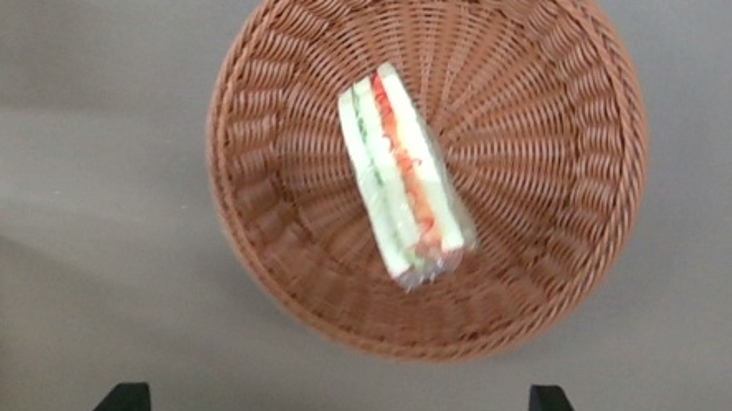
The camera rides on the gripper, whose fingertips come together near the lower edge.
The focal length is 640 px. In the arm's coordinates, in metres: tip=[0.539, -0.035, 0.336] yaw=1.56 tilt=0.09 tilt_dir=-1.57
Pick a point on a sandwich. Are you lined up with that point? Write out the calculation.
Sandwich: pixel (402, 180)
Where the gripper would land: (403, 215)
Offset right in the image ≈ -0.001 m
Offset up in the image ≈ 0.019 m
Image right, in the arm's axes = (cos(yaw), sin(yaw)) = (cos(1.56), sin(1.56)) = (0.011, 1.000)
Image up, in the arm's axes = (-sin(yaw), cos(yaw)) = (-1.000, 0.011)
Move = offset right × image right + offset up × image up = -0.001 × (0.011, 1.000) + 0.019 × (-1.000, 0.011) = (-0.019, -0.001) m
Goal = tip + move = (0.539, -0.035) + (-0.019, -0.001) = (0.520, -0.036) m
Length of the move = √((-0.019)² + (-0.001)²) = 0.019 m
Lined up (within 0.02 m)? 0.019 < 0.02, so yes
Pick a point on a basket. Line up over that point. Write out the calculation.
Basket: pixel (554, 65)
Where the gripper would land: (403, 215)
Offset right in the image ≈ 0.102 m
Offset up in the image ≈ 0.088 m
Image right, in the arm's axes = (cos(yaw), sin(yaw)) = (cos(1.56), sin(1.56)) = (0.011, 1.000)
Image up, in the arm's axes = (-sin(yaw), cos(yaw)) = (-1.000, 0.011)
Move = offset right × image right + offset up × image up = 0.102 × (0.011, 1.000) + 0.088 × (-1.000, 0.011) = (-0.087, 0.103) m
Goal = tip + move = (0.539, -0.035) + (-0.087, 0.103) = (0.452, 0.068) m
Length of the move = √((-0.087)² + 0.103²) = 0.135 m
Lined up before the move (within 0.02 m)? 0.135 ≥ 0.02, so no
